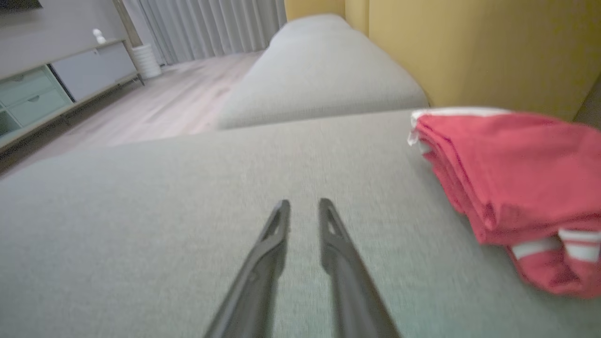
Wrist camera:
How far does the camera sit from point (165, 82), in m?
About 2.564 metres.
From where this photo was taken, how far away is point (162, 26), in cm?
Point (162, 26) sits about 312.6 centimetres away.
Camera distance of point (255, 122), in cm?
About 58.1 centimetres.
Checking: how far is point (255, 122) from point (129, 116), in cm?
Roughly 181.5 centimetres.
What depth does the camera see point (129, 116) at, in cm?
The depth is 182.1 centimetres.
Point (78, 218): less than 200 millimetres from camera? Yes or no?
No.
